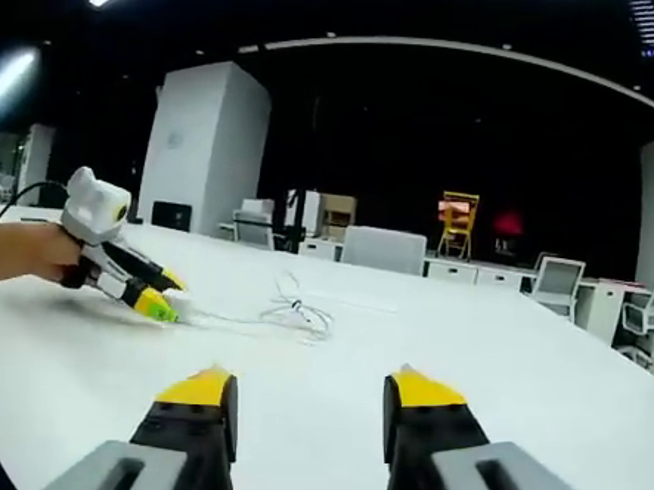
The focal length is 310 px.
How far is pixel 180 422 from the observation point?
7.1 centimetres

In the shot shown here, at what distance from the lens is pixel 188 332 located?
12.81 inches

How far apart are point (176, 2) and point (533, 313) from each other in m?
3.188

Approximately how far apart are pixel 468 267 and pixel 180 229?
2546 mm

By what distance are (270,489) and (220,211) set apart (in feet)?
10.439

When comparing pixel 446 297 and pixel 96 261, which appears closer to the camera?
pixel 96 261

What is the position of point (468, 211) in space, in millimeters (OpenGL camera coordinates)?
(1316, 288, -2675)

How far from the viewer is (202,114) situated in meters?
2.772

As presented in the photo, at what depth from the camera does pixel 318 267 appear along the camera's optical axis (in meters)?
1.049

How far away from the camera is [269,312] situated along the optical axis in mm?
467

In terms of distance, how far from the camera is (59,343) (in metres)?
0.198

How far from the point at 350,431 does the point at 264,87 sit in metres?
3.876

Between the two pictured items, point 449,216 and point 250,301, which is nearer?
point 250,301

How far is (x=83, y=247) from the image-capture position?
26.7 cm

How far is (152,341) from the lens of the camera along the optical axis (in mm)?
275

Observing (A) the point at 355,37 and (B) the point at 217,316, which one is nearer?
(B) the point at 217,316

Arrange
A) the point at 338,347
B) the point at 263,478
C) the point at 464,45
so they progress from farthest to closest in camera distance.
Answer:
the point at 464,45, the point at 338,347, the point at 263,478

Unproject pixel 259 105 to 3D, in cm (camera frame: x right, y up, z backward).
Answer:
(-79.4, 164.9, -337.5)

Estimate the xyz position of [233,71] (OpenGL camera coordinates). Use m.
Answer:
(-0.956, 1.806, -2.791)

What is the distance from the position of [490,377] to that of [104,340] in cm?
42.1

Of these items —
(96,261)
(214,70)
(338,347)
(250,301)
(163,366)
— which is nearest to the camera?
(163,366)

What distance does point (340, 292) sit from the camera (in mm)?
700

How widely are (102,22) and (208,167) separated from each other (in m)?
2.053
